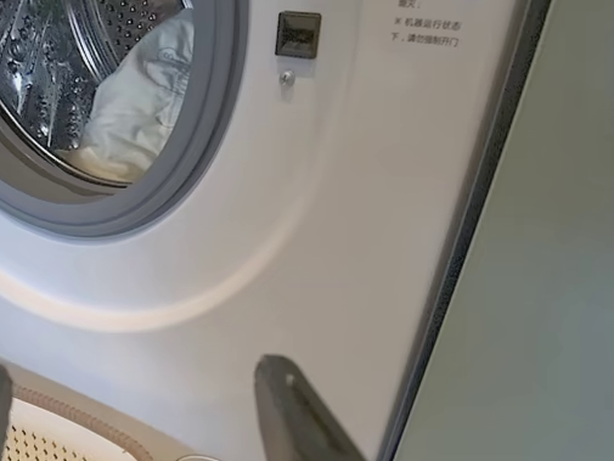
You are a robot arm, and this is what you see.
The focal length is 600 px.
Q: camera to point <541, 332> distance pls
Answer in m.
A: 0.349 m.
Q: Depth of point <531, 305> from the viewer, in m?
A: 0.345 m.
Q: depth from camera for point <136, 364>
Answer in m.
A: 0.485 m.
